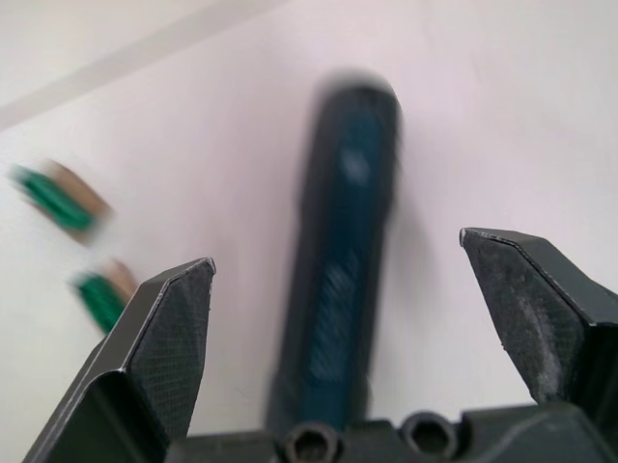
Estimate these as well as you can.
<question>what is distance of the surface at column 191, row 400 to the camera
(in cm) Roughly is fine.</question>
<answer>Roughly 8 cm</answer>
<question>What's the depth to the surface at column 367, row 328? (in cm) Roughly is fine.</question>
<answer>Roughly 13 cm</answer>
<question>In this picture, how far from the camera is the surface at column 335, row 277? (in cm) Roughly is fine.</question>
<answer>Roughly 12 cm</answer>
<question>Which is farther out, the surface at column 499, row 297 or the surface at column 89, row 308?</question>
<answer>The surface at column 89, row 308</answer>
